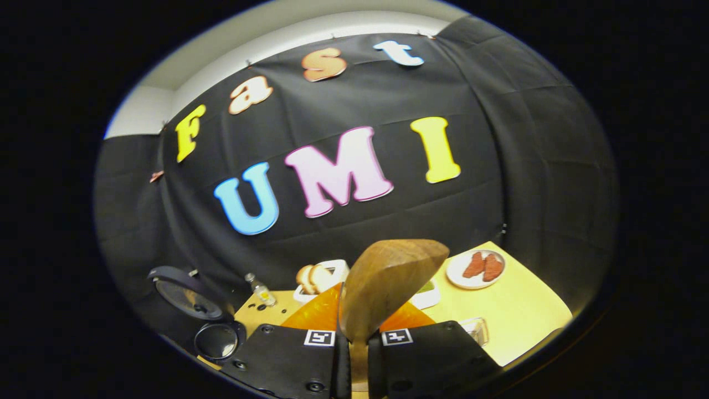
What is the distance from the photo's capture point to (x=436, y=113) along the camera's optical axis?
629mm

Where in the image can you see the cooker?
(217, 341)

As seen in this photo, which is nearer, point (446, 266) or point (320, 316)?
point (320, 316)

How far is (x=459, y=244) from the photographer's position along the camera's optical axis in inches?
29.10

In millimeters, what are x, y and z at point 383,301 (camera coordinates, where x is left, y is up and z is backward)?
(-11, -44, -60)

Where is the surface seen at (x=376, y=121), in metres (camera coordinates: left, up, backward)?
(-0.091, 0.376, -0.637)

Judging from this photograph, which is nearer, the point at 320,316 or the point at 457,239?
the point at 320,316

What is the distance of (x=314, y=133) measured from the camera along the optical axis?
0.640m

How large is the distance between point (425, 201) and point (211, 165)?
1.018 meters

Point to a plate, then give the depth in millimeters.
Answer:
(475, 267), 457 millimeters

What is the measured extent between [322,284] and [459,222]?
658 millimetres

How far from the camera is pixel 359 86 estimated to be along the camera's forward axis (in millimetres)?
603

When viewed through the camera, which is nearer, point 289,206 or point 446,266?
point 446,266

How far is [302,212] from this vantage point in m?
0.696

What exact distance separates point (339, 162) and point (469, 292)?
0.685m

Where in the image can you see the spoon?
[388,282]

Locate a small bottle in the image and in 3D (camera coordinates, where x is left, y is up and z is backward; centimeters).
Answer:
[259, 289], at (37.5, -38.4, -55.3)

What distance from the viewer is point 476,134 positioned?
645 mm

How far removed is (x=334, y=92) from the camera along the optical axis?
0.607 metres

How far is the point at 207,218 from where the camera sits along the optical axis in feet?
2.244

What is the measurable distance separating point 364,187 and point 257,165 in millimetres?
461
